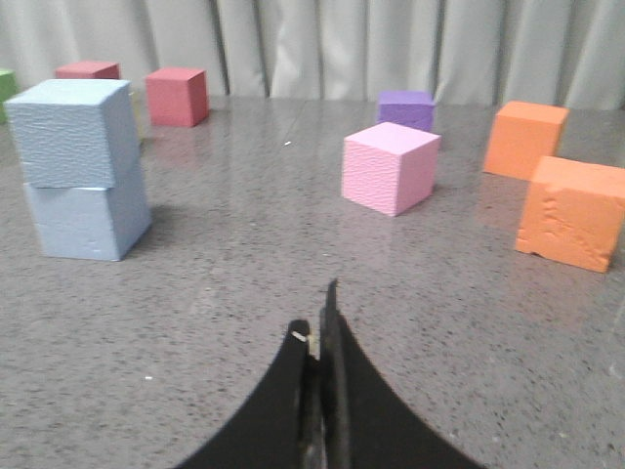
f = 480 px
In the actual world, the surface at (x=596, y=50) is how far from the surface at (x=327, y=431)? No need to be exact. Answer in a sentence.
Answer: The direct distance between the surface at (x=596, y=50) and the surface at (x=327, y=431) works out to 74 cm.
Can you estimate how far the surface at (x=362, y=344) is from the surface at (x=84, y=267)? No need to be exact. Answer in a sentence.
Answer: The segment joining the surface at (x=84, y=267) and the surface at (x=362, y=344) has a length of 21 cm.
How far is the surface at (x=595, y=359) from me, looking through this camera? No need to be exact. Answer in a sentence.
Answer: Along the camera's viewing axis, the surface at (x=595, y=359) is 28 cm out.
